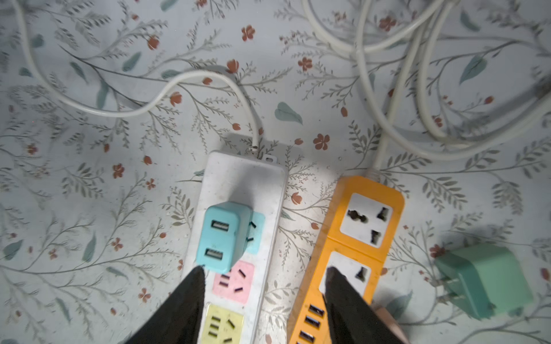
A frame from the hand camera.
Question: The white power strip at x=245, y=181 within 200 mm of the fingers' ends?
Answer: Yes

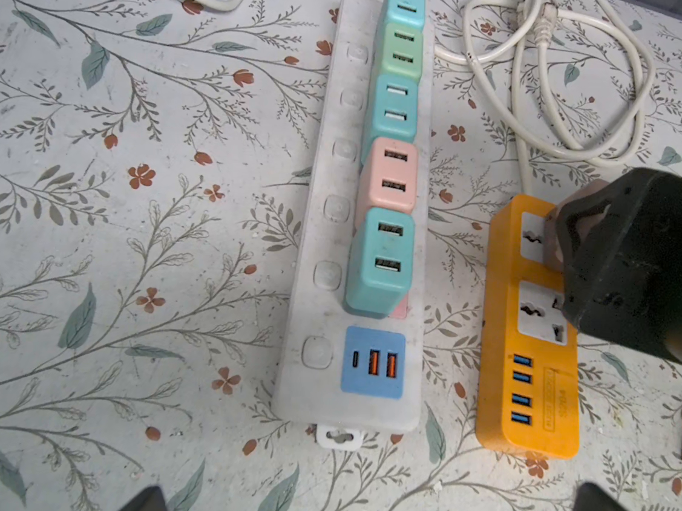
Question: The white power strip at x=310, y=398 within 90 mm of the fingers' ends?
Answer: No

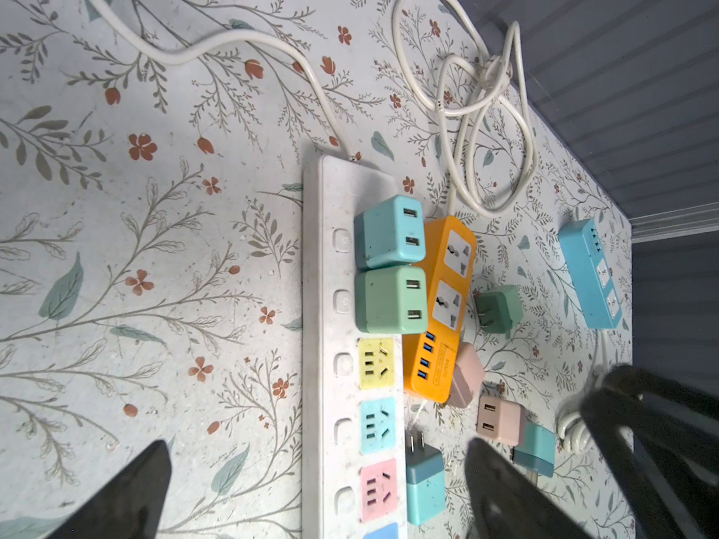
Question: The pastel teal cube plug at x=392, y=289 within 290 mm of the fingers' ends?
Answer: Yes

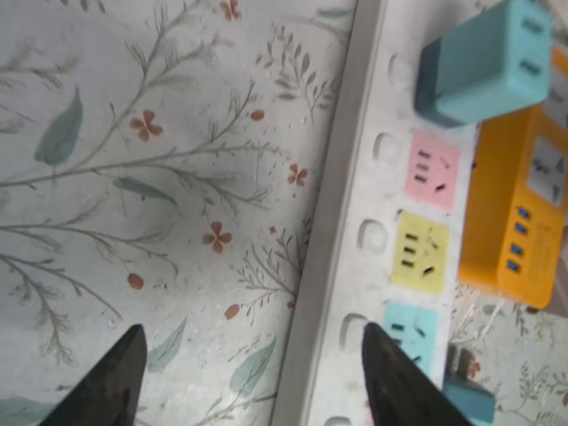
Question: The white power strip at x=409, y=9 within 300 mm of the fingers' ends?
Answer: Yes

